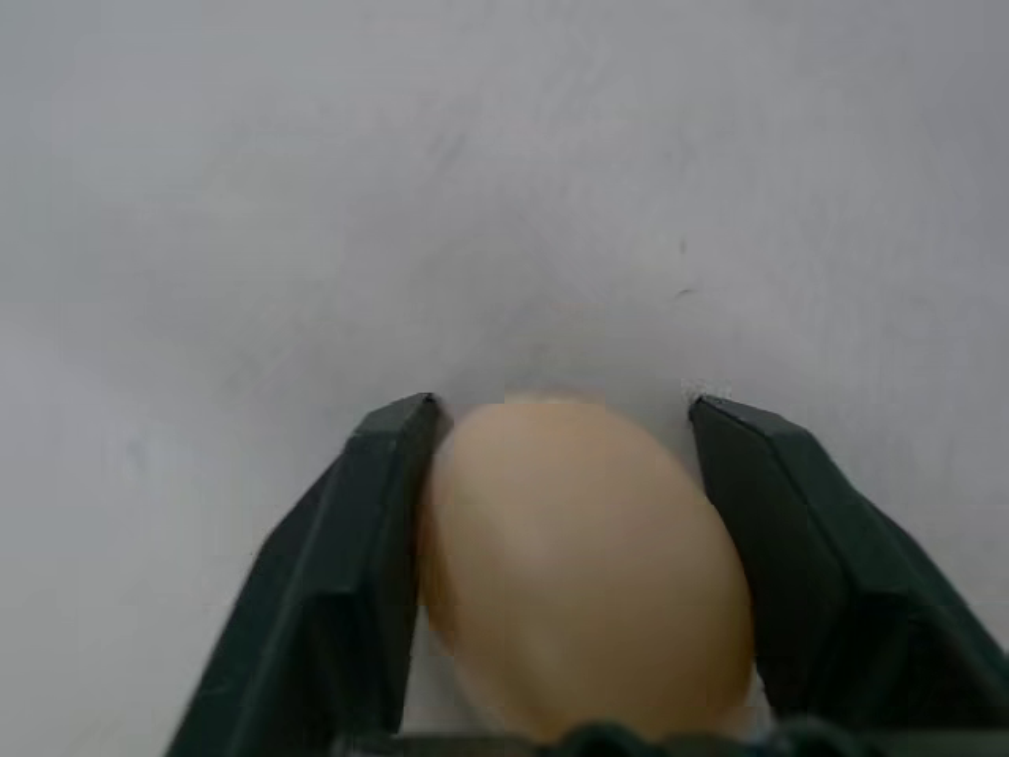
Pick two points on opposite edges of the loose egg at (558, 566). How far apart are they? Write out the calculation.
Actual size ~ 3.9 cm
Opposite edges: (419, 569), (741, 564)
Size in pixels = sqrt((741 - 419)**2 + (569 - 564)**2) = 322 px
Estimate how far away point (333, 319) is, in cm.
10.8
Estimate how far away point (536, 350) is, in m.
0.106
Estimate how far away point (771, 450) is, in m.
0.075
